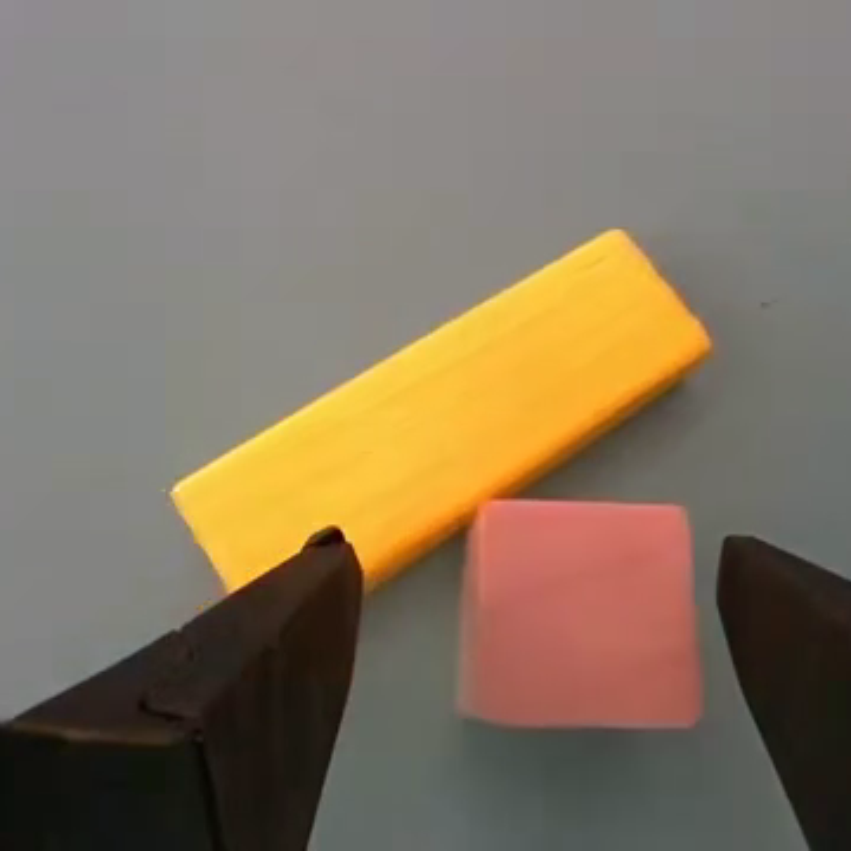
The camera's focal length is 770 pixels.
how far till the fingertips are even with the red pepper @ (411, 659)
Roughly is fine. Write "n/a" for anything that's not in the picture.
n/a
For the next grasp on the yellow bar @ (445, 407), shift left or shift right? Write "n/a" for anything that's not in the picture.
Left, that's it.
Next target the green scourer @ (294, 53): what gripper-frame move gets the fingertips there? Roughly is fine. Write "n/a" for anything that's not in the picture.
n/a
